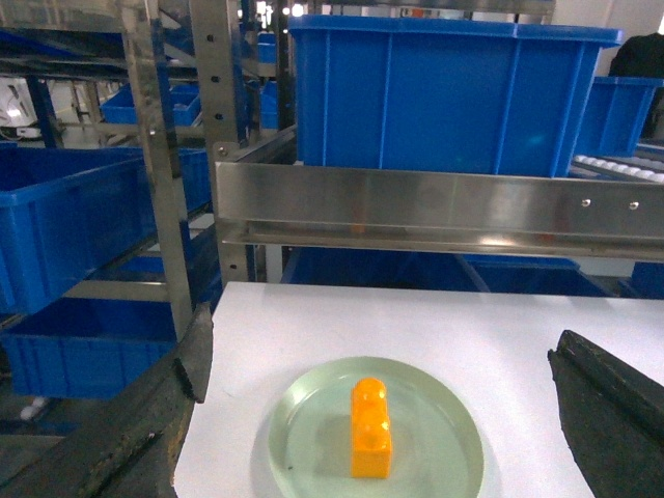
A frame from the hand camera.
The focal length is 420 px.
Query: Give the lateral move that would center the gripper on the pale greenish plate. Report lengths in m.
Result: Left by 0.041 meters.
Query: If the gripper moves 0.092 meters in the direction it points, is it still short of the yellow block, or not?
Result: Yes.
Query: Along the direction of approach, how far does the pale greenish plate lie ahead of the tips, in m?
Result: 0.160 meters.
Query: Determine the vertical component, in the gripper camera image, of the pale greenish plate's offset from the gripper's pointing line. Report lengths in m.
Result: Down by 0.255 meters.
